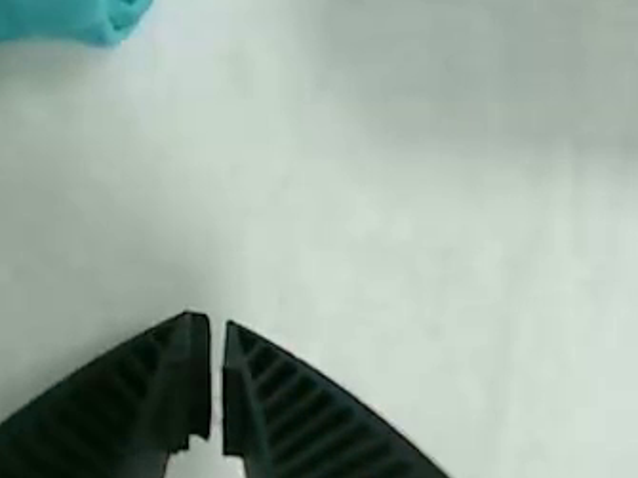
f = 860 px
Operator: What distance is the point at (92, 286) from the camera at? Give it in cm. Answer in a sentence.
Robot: The camera's distance to the point at (92, 286) comes out to 12.3 cm.
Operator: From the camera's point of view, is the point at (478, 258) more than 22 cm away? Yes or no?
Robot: No.
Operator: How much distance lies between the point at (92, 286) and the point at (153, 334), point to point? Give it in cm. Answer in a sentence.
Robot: The direct distance between the point at (92, 286) and the point at (153, 334) works out to 1.3 cm.
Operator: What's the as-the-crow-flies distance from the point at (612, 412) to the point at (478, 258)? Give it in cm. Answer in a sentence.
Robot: A string stretched from the point at (612, 412) to the point at (478, 258) would measure 3.3 cm.
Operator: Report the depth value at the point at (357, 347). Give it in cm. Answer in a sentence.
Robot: From the viewpoint of this photo, the point at (357, 347) is 13.1 cm away.
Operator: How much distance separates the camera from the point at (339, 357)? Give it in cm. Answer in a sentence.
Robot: From the viewpoint of this photo, the point at (339, 357) is 13.0 cm away.
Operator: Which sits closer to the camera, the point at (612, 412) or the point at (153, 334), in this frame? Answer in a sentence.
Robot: Of the point at (612, 412) and the point at (153, 334), the lower depth value goes to the point at (153, 334).
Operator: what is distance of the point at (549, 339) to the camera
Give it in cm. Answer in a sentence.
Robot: Looking through the camera, the point at (549, 339) is about 13.6 cm away.
